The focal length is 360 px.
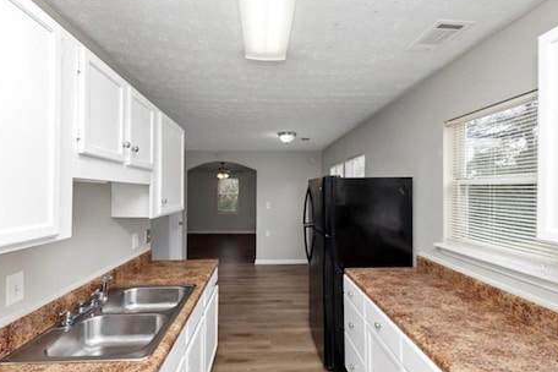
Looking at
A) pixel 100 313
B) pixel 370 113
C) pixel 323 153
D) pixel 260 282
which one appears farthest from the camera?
pixel 323 153

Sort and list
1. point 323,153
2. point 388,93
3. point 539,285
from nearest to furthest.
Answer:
point 539,285, point 388,93, point 323,153

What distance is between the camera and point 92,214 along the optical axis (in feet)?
7.26

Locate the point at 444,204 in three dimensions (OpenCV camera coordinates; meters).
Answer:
(1.18, 0.13, 2.50)

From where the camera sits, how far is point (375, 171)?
4009mm

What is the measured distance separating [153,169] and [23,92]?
124 centimetres

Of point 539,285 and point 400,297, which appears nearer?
point 539,285

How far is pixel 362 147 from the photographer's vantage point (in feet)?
14.6

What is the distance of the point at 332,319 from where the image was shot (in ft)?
9.59

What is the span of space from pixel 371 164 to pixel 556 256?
260 cm

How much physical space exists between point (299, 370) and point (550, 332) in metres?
1.94

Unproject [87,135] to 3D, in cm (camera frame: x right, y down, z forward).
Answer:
(-72, -19, 140)

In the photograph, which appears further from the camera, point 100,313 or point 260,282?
point 260,282

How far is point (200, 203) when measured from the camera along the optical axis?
12.4 meters

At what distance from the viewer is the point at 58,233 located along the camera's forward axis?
4.03ft

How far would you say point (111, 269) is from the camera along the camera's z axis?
2.45 m

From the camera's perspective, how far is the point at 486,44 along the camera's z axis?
6.52 ft

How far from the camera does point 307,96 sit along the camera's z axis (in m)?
3.18

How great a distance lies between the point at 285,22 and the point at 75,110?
945mm

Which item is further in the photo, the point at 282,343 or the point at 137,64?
the point at 282,343

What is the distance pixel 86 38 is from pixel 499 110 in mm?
2359

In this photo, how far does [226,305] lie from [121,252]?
2.30 meters

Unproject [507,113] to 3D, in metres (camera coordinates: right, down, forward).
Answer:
(1.28, -0.41, 1.95)
